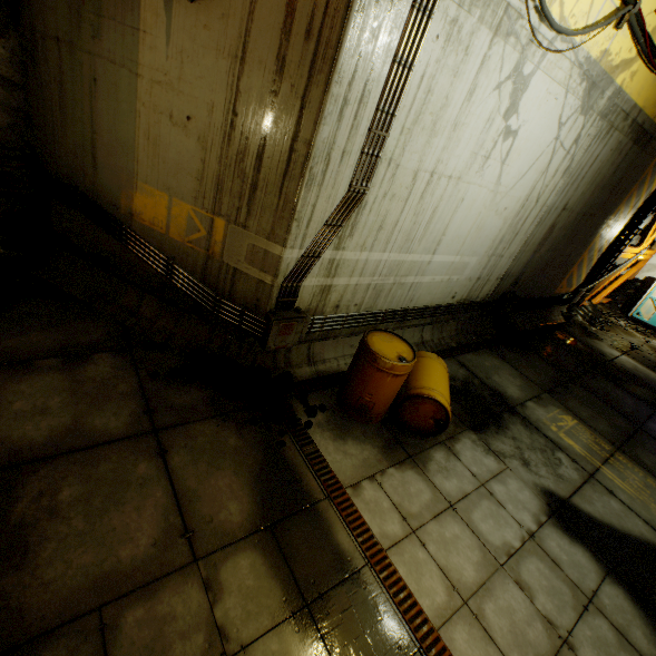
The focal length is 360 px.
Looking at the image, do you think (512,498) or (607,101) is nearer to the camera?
(512,498)

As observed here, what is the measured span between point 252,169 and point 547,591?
5811 millimetres

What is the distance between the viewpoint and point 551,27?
14.4ft

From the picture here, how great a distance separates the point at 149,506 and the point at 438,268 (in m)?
5.65

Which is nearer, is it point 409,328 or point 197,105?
point 197,105

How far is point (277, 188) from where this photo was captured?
4059 mm

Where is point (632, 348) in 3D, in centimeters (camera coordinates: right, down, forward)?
(996, 63, 1208)

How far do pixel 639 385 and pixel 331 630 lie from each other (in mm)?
10634

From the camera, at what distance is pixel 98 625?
268cm

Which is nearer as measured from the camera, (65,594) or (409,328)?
(65,594)

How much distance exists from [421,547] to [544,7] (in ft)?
20.8

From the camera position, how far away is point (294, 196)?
403 centimetres

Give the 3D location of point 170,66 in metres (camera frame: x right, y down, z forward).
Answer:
(-1.76, -2.94, 3.85)

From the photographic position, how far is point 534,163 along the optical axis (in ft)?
20.4

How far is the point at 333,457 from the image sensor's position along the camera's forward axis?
4644 millimetres

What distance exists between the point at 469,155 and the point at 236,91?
11.0ft

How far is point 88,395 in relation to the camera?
417 cm

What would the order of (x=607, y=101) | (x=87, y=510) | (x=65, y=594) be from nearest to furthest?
(x=65, y=594) < (x=87, y=510) < (x=607, y=101)

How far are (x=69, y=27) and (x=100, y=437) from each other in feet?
15.8

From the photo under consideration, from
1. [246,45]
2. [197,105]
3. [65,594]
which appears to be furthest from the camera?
[197,105]

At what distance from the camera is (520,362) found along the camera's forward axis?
8.65 metres

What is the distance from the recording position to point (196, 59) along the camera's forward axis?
3735 mm

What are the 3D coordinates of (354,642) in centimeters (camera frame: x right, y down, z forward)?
(22, 269, 315)
